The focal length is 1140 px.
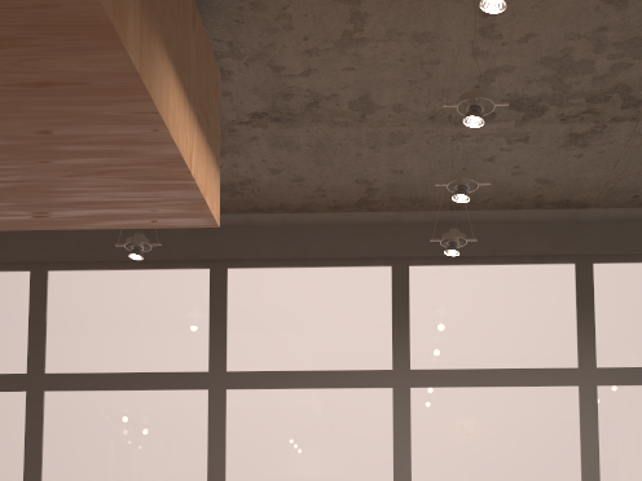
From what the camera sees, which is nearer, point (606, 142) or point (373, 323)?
point (606, 142)

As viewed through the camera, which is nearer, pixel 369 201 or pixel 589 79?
pixel 589 79

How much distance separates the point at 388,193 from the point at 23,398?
2318mm

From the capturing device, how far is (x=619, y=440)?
607 cm

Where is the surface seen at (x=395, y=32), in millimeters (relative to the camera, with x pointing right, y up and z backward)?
(283, 769, -4465)

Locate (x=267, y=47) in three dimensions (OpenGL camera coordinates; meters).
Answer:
(-0.20, 0.73, -4.59)

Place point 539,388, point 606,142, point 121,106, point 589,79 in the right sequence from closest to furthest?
1. point 121,106
2. point 589,79
3. point 606,142
4. point 539,388

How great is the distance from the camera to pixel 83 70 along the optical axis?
9.63ft

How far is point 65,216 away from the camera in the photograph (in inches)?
160

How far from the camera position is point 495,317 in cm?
631

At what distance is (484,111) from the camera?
411cm

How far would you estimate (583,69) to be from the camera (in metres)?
4.75

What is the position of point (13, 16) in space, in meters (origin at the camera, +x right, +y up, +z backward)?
(-0.68, 0.49, -2.67)

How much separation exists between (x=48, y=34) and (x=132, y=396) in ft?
12.6

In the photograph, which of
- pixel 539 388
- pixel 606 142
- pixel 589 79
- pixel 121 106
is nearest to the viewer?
pixel 121 106

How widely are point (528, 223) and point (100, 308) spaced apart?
2450mm

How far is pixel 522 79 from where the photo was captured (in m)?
4.85

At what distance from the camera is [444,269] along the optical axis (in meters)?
6.41

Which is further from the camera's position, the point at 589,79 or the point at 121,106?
the point at 589,79

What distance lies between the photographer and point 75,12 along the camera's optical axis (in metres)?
2.65

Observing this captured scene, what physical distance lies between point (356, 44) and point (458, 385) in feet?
7.66

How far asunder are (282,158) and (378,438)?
161cm

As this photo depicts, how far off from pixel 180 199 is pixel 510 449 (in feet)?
9.68
